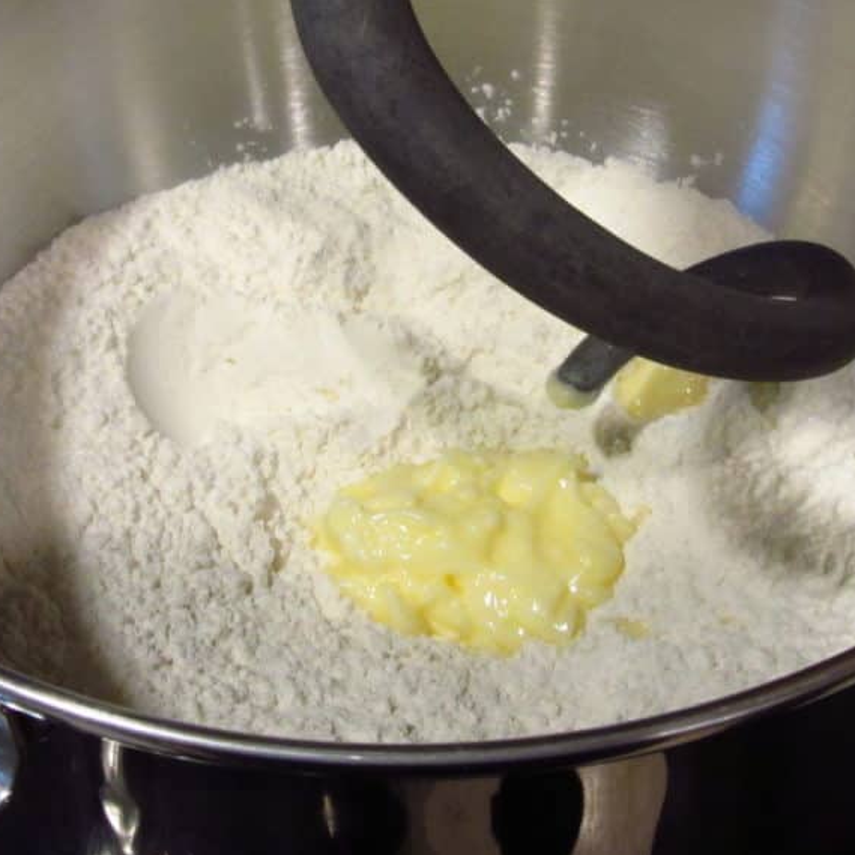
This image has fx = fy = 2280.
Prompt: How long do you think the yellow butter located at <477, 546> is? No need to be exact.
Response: About 52 millimeters

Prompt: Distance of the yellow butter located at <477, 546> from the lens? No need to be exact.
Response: About 380 millimeters

